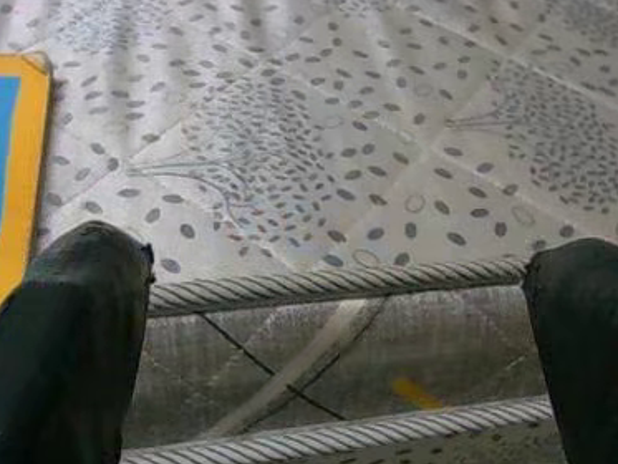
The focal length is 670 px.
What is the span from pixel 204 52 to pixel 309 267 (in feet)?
0.482

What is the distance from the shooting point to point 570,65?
397 millimetres

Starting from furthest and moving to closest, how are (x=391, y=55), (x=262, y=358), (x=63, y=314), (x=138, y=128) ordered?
(x=391, y=55), (x=138, y=128), (x=262, y=358), (x=63, y=314)

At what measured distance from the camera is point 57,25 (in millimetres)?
355

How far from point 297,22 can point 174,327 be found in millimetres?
209

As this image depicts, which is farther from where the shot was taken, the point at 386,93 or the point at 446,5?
the point at 446,5

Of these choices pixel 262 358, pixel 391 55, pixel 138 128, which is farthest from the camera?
pixel 391 55

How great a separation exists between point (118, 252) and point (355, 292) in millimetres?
186

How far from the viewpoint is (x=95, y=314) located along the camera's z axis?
73 millimetres

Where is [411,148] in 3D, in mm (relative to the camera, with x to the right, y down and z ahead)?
(50, -41, 331)

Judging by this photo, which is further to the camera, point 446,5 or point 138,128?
point 446,5

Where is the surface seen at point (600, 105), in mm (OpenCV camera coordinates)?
(160, -70, 376)

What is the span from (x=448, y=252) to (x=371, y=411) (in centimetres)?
7.6

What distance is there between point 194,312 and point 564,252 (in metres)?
0.179

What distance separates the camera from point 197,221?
282 millimetres

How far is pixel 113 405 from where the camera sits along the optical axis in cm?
8.1

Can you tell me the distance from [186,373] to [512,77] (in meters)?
0.247

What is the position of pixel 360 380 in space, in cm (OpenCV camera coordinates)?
(2.1, 6.2, 28.2)

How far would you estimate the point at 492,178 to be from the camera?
0.325 m

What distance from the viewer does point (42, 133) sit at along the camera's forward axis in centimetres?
28.8

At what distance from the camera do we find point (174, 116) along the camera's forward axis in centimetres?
32.2

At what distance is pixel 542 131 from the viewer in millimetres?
353

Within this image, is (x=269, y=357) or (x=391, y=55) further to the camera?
(x=391, y=55)
